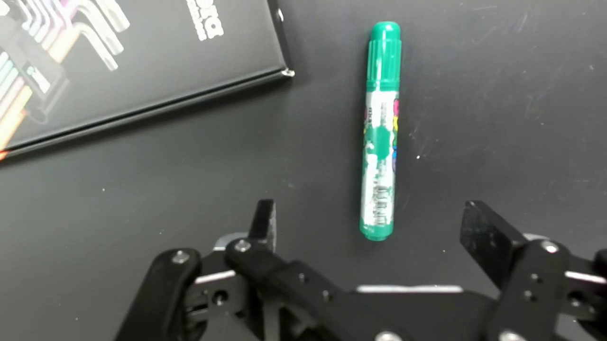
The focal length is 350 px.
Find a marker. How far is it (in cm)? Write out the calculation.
Position in the image: (380, 142)
Edge pixels: (375, 240), (385, 22)
Size in the image = √((385 - 375)² + (240 - 22)²) = 218 px
Real size ≈ 11.9 cm
Distance from the camera = focal length · real size / size in the image = 350 · 11.9 / 218 = 19.1 cm
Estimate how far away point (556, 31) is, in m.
0.18
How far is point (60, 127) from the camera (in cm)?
17.9
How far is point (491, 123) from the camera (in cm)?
19.7
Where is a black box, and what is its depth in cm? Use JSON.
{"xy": [166, 71], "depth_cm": 16.6}
